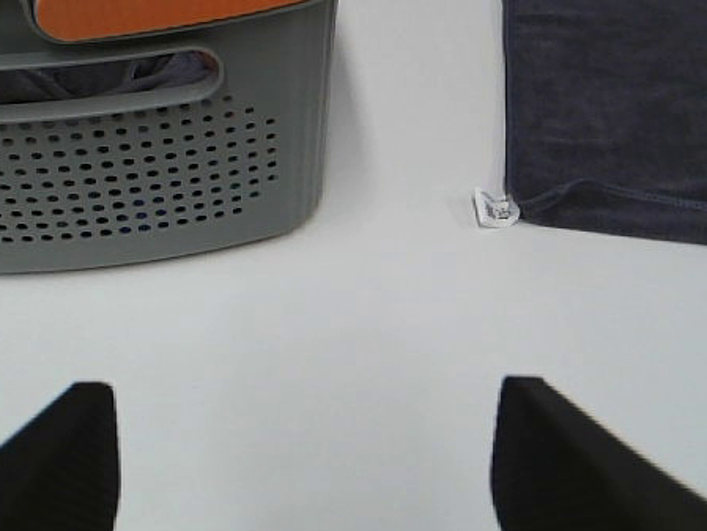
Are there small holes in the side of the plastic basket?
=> Yes, its side has rows of small holes.
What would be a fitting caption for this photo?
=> Laundry basket and dark cloth on a white surface
how far away is the towel at pixel (660, 100) from the camera in this shot
In inches, please.
=> 21.9 inches
With the spot at (277, 481) as zero, what's the depth of the spot at (133, 249) in inches?
=> 2.3 inches
i need the depth for the spot at (77, 161)
In inches, please.
=> 14.3 inches
From where the camera sits, does the spot at (63, 153) lie nearer than the spot at (421, 248)?
=> Yes
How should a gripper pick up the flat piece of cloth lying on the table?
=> Pinch an edge or corner, then lift
